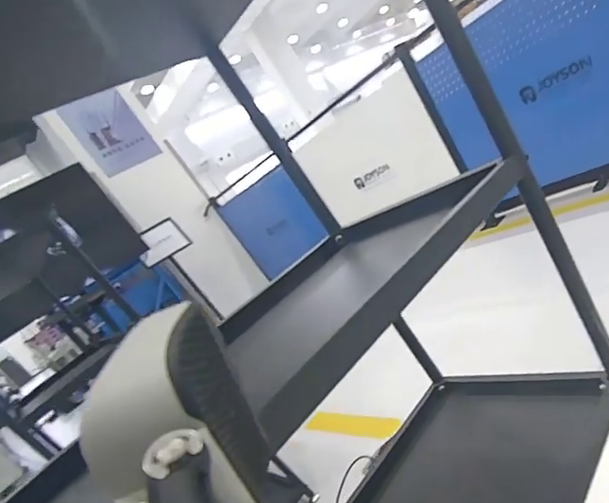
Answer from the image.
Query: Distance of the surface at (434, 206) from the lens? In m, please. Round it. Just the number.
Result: 0.5
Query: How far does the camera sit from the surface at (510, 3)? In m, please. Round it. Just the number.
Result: 2.1
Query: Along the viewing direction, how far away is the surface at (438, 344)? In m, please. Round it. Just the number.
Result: 1.8
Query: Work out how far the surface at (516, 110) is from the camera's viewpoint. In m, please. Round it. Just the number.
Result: 2.3
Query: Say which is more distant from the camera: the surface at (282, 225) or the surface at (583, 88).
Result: surface at (282, 225)
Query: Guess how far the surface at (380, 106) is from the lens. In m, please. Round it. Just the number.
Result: 2.7
